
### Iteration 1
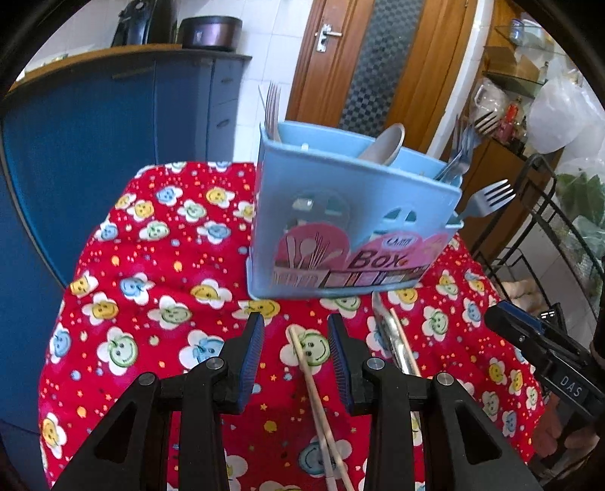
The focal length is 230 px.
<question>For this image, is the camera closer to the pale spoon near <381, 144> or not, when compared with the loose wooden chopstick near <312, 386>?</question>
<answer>yes</answer>
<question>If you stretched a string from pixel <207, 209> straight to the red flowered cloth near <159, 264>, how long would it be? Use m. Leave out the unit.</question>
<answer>0.104</answer>
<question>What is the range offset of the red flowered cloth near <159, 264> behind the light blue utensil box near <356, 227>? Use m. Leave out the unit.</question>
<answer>0.056</answer>
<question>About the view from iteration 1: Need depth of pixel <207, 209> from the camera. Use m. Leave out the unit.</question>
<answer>0.278</answer>
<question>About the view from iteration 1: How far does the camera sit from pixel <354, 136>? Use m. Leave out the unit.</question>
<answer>0.163</answer>

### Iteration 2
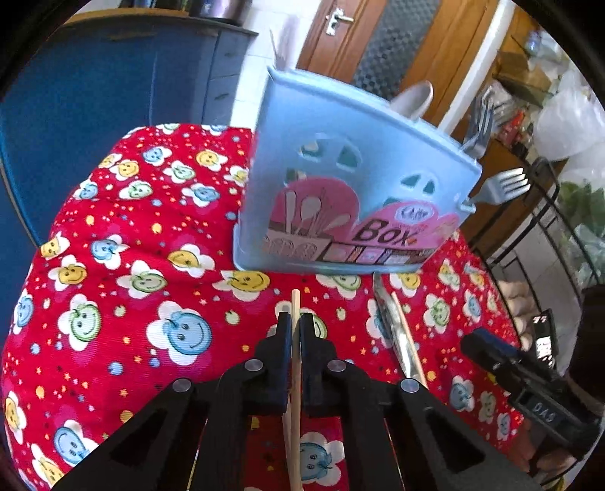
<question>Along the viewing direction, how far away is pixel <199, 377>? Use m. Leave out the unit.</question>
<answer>0.113</answer>

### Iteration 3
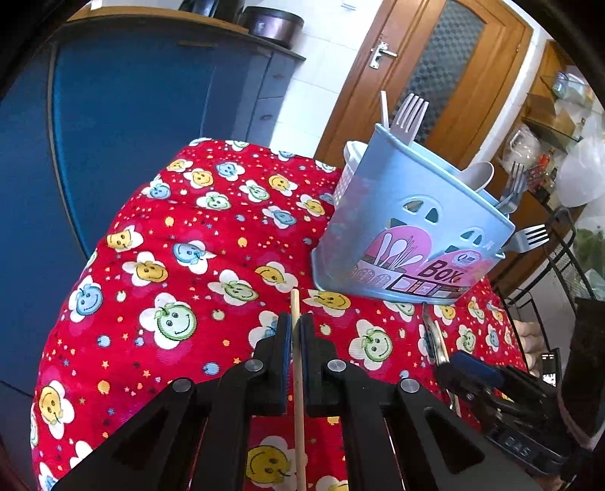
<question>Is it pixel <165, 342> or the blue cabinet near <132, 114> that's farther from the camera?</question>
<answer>blue cabinet near <132, 114></answer>
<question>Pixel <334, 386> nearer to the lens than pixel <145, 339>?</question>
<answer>yes</answer>
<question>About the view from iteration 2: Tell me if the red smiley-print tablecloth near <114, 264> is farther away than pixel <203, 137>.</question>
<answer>no</answer>
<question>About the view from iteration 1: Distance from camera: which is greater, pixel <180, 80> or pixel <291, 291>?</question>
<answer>pixel <180, 80></answer>
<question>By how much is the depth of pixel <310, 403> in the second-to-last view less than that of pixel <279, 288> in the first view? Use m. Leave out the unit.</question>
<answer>0.126</answer>
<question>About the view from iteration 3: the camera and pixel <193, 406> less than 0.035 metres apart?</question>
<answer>no</answer>
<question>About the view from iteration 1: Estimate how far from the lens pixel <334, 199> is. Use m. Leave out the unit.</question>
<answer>0.132</answer>
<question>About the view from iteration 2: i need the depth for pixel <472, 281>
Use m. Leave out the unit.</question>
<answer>0.240</answer>
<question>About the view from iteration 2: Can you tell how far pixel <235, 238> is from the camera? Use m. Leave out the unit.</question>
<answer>0.188</answer>
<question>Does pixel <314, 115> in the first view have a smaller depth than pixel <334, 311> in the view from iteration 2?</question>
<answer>no</answer>
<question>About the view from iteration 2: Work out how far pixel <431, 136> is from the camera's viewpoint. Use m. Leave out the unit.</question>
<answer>0.096</answer>
